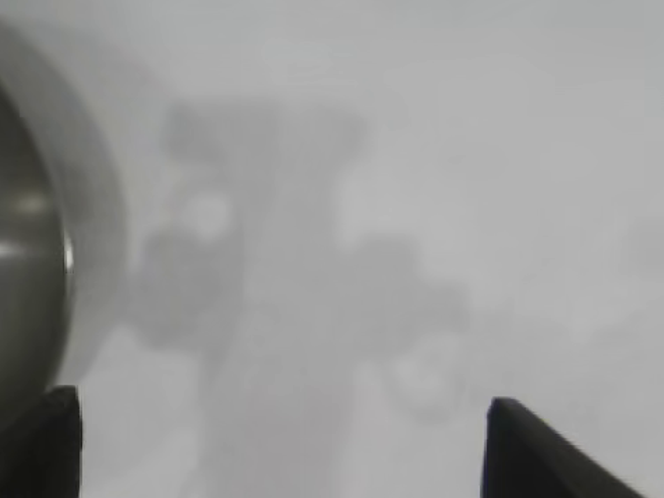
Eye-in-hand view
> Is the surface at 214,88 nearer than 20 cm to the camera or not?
no
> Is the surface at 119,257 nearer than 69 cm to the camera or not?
yes
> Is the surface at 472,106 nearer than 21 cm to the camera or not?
no
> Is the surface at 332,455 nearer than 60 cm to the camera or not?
yes
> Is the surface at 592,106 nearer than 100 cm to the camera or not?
yes
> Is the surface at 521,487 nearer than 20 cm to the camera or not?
yes
